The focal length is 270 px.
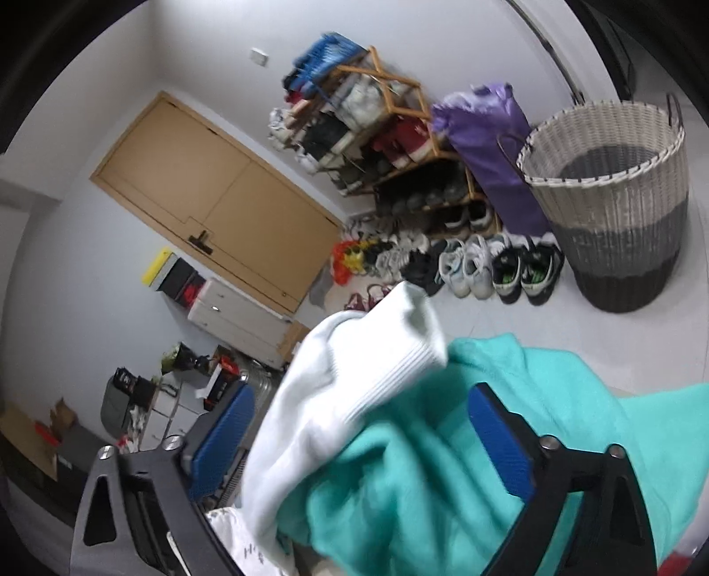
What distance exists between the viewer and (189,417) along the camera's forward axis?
1364mm

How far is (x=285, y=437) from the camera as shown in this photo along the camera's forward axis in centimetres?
12.7

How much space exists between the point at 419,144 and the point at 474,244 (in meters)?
0.39

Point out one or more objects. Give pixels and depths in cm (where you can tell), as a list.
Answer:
- woven laundry basket [616,208]
- shoe rack [390,146]: 79.8 cm

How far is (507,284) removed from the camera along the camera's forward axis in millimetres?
763

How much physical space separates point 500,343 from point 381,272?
1.05m

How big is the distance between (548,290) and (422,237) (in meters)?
0.68

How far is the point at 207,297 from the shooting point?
4.307 ft

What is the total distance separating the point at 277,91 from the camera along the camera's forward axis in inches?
41.88

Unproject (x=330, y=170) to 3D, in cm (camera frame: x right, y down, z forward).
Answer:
(-15.4, -67.1, 122.4)

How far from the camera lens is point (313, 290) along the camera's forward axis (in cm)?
206.2

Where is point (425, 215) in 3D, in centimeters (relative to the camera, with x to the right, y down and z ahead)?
(32.5, -47.1, 132.0)

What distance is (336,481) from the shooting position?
120 mm

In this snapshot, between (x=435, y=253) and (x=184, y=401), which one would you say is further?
(x=184, y=401)

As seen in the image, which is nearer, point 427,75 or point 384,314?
point 384,314

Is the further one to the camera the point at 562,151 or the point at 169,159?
the point at 169,159

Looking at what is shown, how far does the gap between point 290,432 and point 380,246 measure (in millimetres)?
1322

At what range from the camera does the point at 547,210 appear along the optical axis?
1.415 ft
